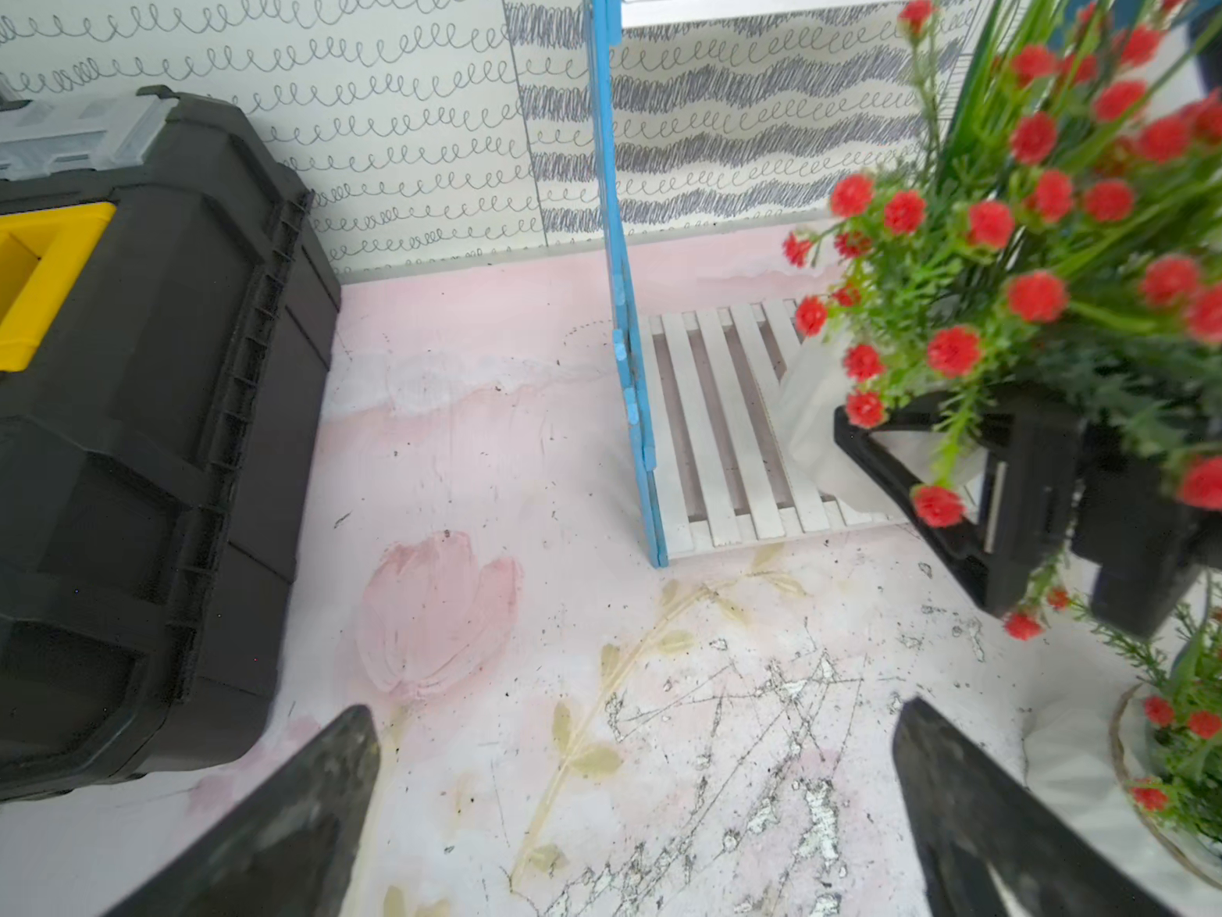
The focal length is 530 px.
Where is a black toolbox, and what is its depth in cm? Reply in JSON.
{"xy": [102, 465], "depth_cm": 23.3}
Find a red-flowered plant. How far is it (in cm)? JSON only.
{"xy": [1138, 294], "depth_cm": 10.9}
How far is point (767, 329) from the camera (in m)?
0.462
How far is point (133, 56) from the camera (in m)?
0.394
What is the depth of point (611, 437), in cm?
42.3
